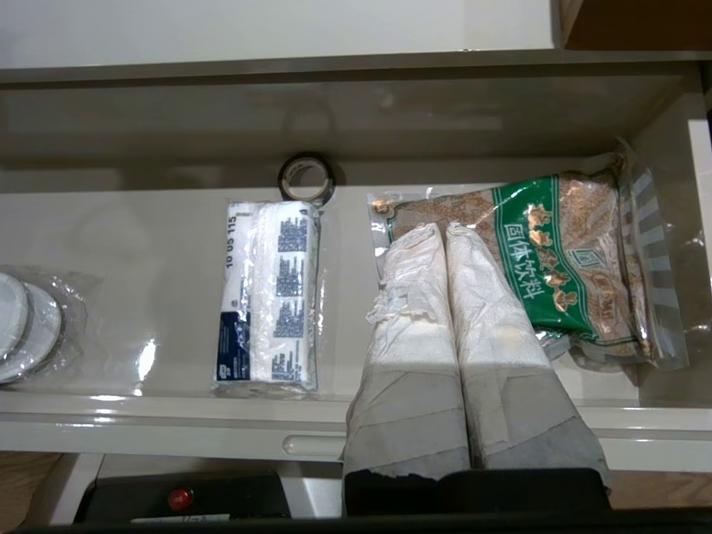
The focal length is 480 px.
[INFO] sensor-to-surface at (226, 266) distance: 49.7 centimetres
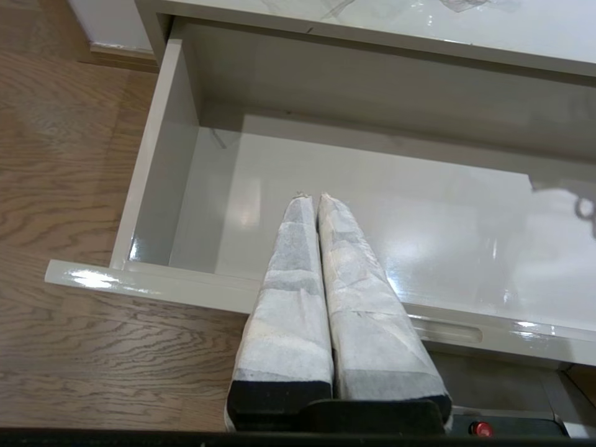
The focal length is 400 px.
[INFO] sensor-to-surface at (262, 193) distance: 55.2 centimetres
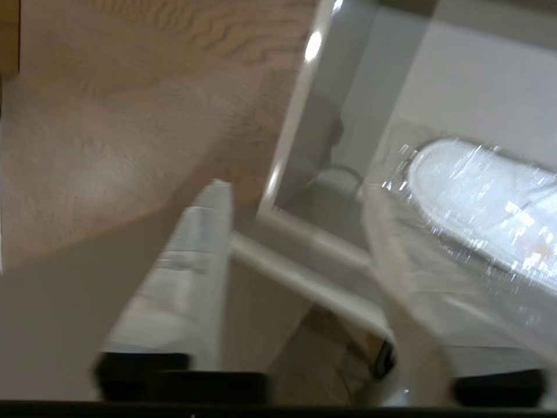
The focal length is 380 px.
[INFO] sensor-to-surface at (520, 178) distance: 43.6 centimetres
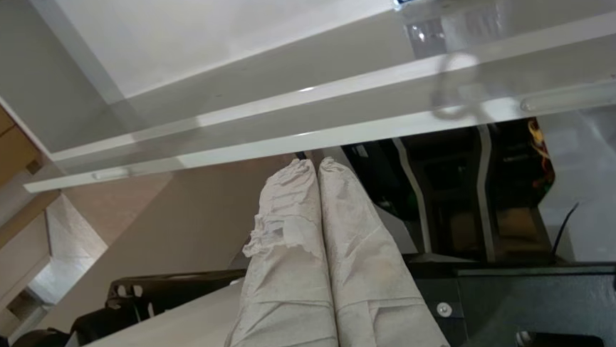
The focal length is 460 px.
[INFO] sensor-to-surface at (475, 281) distance: 35.2 centimetres
